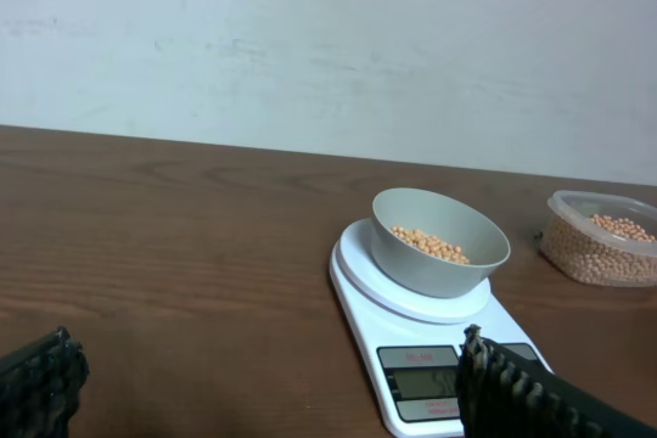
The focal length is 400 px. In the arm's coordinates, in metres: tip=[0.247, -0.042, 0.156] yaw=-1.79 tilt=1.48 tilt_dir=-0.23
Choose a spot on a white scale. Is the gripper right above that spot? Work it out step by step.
White scale: pixel (408, 324)
Going straight down, the gripper lands: below the image
Offset right in the image ≈ 0.132 m
Offset up in the image ≈ 0.164 m
Image right, in the arm's axes = (cos(yaw), sin(yaw)) = (cos(-1.79), sin(-1.79)) = (-0.217, -0.976)
Image up, in the arm's axes = (-sin(yaw), cos(yaw)) = (0.976, -0.217)
Move = offset right · image right + offset up · image up = 0.132 · (-0.217, -0.976) + 0.164 · (0.976, -0.217) = (0.131, -0.164) m
Target = tip + move = (0.247, -0.042) + (0.131, -0.164) = (0.378, -0.206) m
Length of the move = √(0.131² + (-0.164)²) = 0.210 m
Lined up (within 0.02 m)? 0.210 ≥ 0.02, so no
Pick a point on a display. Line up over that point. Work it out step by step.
Display: pixel (424, 383)
Going straight down, the gripper lands: below the image
Offset right in the image ≈ 0.132 m
Offset up in the image ≈ 0.113 m
Image right, in the arm's axes = (cos(yaw), sin(yaw)) = (cos(-1.79), sin(-1.79)) = (-0.217, -0.976)
Image up, in the arm's axes = (-sin(yaw), cos(yaw)) = (0.976, -0.217)
Move = offset right · image right + offset up · image up = 0.132 · (-0.217, -0.976) + 0.113 · (0.976, -0.217) = (0.082, -0.153) m
Target = tip + move = (0.247, -0.042) + (0.082, -0.153) = (0.329, -0.195) m
Length of the move = √(0.082² + (-0.153)²) = 0.174 m
Lined up to begin with (within 0.02 m)? 0.174 ≥ 0.02, so no
